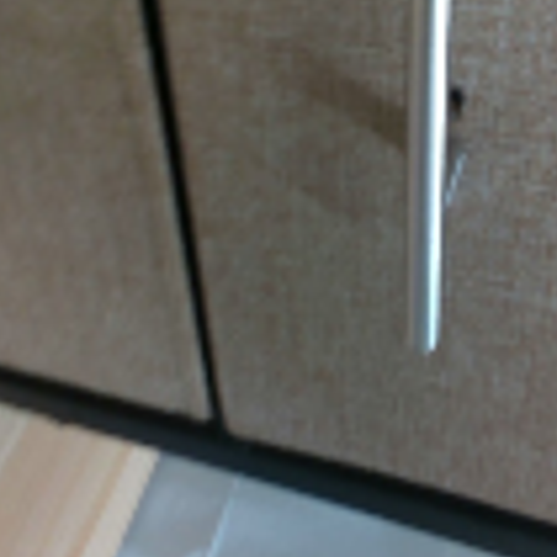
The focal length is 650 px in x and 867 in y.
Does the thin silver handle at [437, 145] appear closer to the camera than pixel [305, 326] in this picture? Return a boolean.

true

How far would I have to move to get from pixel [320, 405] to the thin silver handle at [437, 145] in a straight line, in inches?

5.0 inches

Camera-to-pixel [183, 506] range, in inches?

30.8 inches

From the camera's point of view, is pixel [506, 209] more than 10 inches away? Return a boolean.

false

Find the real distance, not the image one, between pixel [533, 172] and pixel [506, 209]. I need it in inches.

0.5 inches

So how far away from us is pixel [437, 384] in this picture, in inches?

10.2 inches

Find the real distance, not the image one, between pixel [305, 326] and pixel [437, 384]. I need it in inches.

2.2 inches

